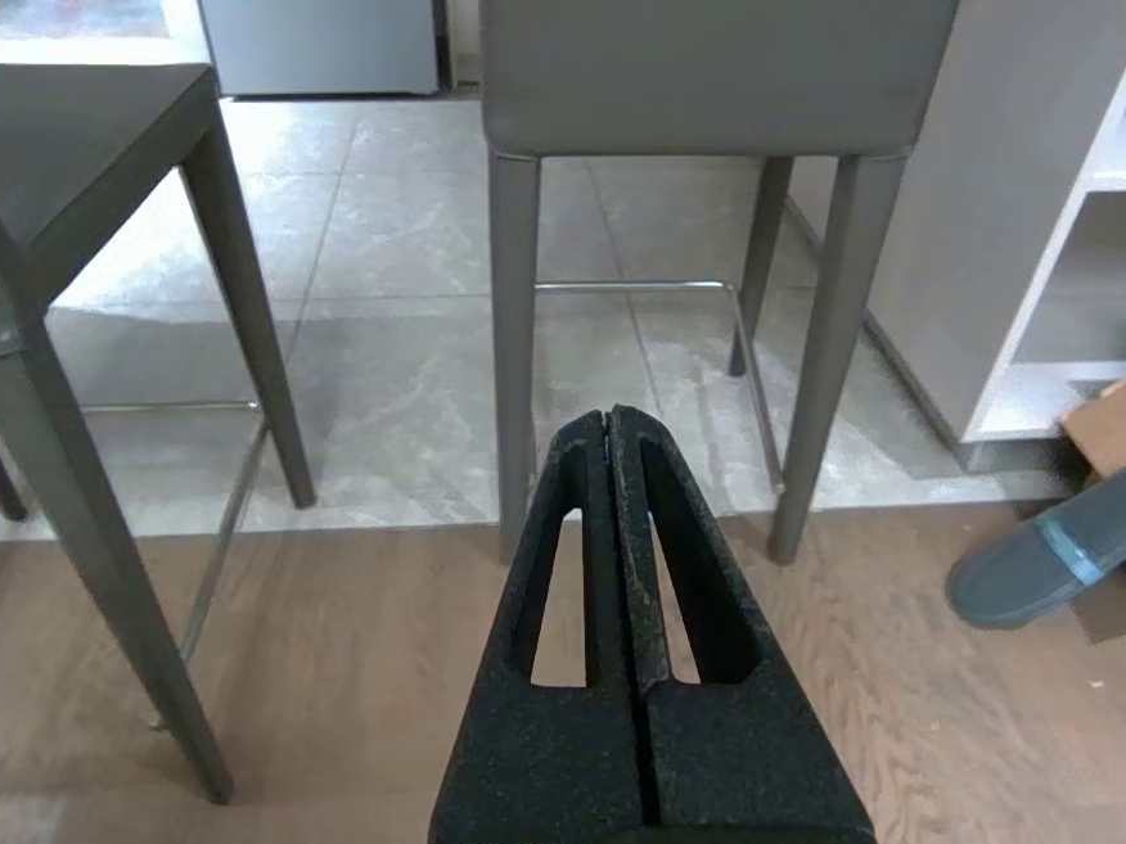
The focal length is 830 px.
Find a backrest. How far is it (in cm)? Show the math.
Position in the image: (617, 75)
Edges: (483, 77), (935, 77)
Size in pixels = 935 - 483 = 452 px
Physical size: about 36.6 cm
Distance from the camera = focal length * physical size / size in pixels = 830 * 36.6 / 452 = 67.2 cm
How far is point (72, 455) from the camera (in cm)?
54.6
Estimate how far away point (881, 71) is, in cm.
66.5
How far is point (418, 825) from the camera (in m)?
0.809
